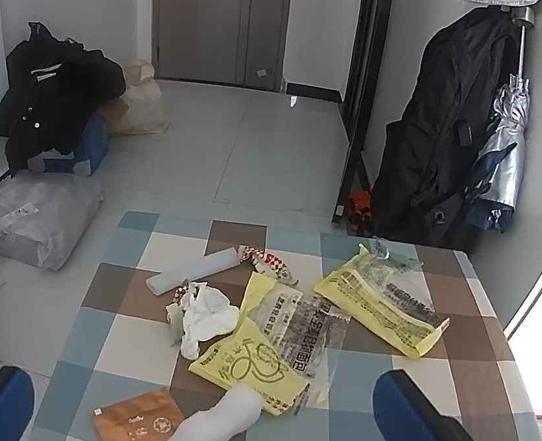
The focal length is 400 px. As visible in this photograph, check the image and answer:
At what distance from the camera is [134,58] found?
7.673ft

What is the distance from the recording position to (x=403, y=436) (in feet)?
0.286

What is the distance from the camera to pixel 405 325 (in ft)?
1.249

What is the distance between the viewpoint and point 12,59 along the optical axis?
1.080 meters

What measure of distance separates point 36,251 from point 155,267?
0.672 metres

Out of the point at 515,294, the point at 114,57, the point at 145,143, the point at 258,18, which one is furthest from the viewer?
the point at 258,18

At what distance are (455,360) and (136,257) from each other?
34.4cm

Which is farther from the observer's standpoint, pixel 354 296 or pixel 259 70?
pixel 259 70

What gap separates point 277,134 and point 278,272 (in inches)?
62.57

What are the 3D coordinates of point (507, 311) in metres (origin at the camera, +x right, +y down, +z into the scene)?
(0.349, 0.119, 0.502)

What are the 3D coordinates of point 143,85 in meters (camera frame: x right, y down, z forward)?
(-0.530, -0.597, 1.622)

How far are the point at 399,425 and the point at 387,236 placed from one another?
60.7 cm

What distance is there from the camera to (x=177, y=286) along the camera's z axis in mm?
374

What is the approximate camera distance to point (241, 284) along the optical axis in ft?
1.294

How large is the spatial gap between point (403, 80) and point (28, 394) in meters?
1.095

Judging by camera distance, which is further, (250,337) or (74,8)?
(74,8)

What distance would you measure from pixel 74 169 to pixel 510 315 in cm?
137.8

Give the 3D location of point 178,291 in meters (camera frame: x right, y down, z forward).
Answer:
(-0.082, 0.064, 0.350)

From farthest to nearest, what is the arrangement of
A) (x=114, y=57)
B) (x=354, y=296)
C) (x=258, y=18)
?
(x=258, y=18) → (x=114, y=57) → (x=354, y=296)

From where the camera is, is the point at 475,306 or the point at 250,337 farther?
the point at 475,306

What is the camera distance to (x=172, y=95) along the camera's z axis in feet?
7.282

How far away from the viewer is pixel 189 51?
2.444 m

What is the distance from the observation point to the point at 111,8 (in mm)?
1838
